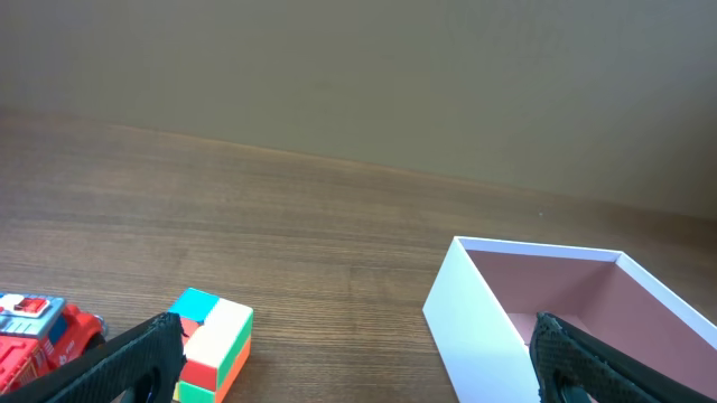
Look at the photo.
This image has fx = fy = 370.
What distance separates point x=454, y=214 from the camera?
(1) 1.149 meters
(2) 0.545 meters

(2) 0.545 meters

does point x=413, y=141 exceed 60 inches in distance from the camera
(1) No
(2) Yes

(1) No

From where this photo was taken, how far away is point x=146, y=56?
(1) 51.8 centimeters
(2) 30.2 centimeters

(1) 51.8 centimeters

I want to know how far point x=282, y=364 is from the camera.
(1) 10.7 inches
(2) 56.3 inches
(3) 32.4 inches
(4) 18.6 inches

(1) 10.7 inches

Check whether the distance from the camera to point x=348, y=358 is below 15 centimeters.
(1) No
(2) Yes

(1) No

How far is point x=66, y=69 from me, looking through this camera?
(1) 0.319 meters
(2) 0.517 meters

(2) 0.517 meters

